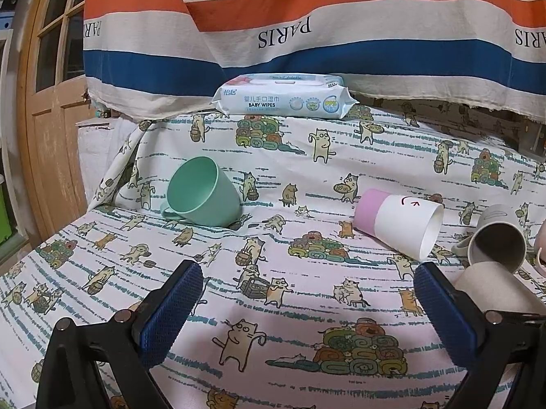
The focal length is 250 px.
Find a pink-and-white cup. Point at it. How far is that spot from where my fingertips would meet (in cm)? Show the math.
Where the fingertips would meet: at (306, 255), depth ≈ 13.1 cm
Pink-and-white cup: at (404, 222), depth ≈ 28.4 cm
Ahead = object depth − fingertip depth = 28.4 − 13.1 = 15.3 cm
Right of the fingertips ≈ 11.7 cm
Down from the fingertips ≈ 0.4 cm
Distance = √(ahead² + right² + down²) = √(15.3² + 11.7² + 0.4²) = 19.3 cm
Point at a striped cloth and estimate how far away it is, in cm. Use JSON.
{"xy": [463, 10], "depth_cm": 26.7}
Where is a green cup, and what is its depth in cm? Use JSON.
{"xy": [211, 199], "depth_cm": 30.9}
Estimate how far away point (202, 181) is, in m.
0.357
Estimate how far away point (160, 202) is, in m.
0.397
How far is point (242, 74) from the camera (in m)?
0.427
